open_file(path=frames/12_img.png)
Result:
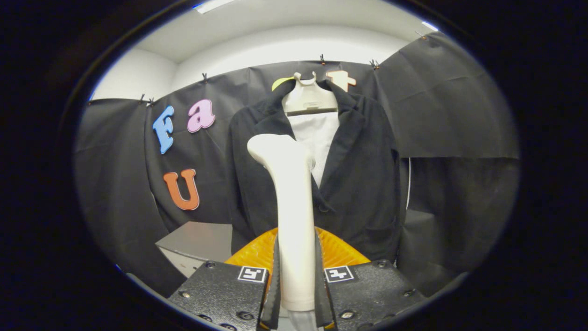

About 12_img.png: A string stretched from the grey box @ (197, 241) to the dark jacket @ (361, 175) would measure 23.9 inches.
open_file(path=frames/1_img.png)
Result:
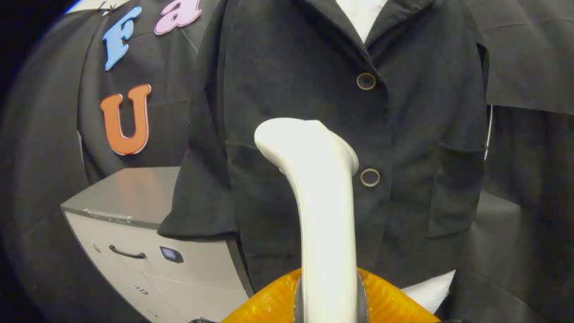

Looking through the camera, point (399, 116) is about 8.9 inches away.
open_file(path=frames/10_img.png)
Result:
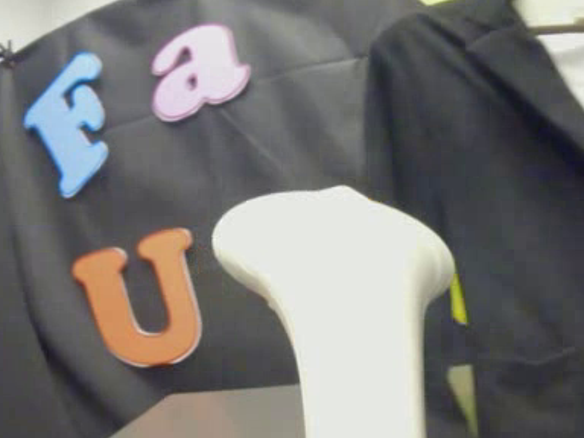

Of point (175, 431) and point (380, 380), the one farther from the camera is point (175, 431).
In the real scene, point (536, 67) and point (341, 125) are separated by 19.6 inches, point to point.
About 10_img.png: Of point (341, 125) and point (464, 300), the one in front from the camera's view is point (464, 300).
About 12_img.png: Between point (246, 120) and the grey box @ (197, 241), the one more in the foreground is point (246, 120).
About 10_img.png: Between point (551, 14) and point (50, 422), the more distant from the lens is point (50, 422).
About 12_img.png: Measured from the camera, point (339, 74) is 27.8 inches away.
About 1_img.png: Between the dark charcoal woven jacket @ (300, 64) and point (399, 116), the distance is 5.1 inches.
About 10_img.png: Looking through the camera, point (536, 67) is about 13.5 inches away.
